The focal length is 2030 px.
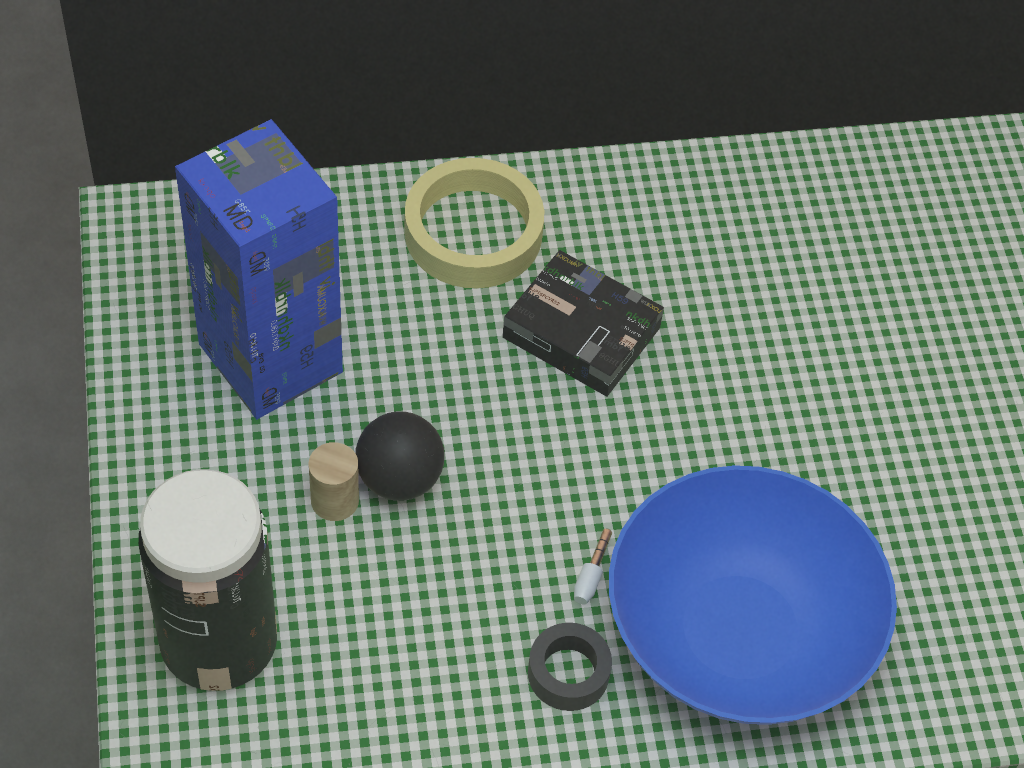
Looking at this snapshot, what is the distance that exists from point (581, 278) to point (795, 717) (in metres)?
0.353

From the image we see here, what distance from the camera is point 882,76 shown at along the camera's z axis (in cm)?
175.7

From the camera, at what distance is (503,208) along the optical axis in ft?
4.719

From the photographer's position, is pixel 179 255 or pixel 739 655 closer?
pixel 739 655

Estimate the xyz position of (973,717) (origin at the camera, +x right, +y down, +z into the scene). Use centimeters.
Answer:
(28.2, 20.4, 123.7)

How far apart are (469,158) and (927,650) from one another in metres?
0.467

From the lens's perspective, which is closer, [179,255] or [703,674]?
[703,674]

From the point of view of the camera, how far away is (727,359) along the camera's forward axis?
1376 mm

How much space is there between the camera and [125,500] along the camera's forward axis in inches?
50.81

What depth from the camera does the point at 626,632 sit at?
1208mm

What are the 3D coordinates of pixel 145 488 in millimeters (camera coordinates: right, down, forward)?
(-235, 67, 1296)

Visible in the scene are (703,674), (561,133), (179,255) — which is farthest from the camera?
(561,133)

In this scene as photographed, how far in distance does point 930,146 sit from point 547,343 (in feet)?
1.153

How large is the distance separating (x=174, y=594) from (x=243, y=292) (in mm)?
197

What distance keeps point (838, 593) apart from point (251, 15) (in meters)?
0.668

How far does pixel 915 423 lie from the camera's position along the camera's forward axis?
4.443 ft

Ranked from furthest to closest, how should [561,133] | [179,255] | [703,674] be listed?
1. [561,133]
2. [179,255]
3. [703,674]

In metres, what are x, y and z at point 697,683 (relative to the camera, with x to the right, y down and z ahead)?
(0.113, 0.182, 1.230)

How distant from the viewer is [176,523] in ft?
3.647

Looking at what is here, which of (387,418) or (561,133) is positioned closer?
(387,418)

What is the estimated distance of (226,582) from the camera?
3.652 feet

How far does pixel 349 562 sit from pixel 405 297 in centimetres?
21.0

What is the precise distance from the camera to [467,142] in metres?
1.750
